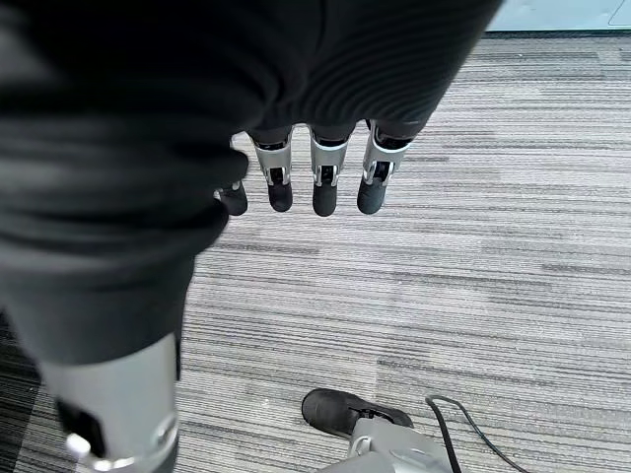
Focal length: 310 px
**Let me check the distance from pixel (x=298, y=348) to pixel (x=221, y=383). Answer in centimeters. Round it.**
Estimated: 16 centimetres.

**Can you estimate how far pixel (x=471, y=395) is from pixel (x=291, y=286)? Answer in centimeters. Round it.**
About 35 centimetres, straight-line.

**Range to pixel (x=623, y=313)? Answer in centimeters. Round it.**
That's 50 centimetres.

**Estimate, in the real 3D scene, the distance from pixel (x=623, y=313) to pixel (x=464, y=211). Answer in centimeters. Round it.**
Approximately 29 centimetres.

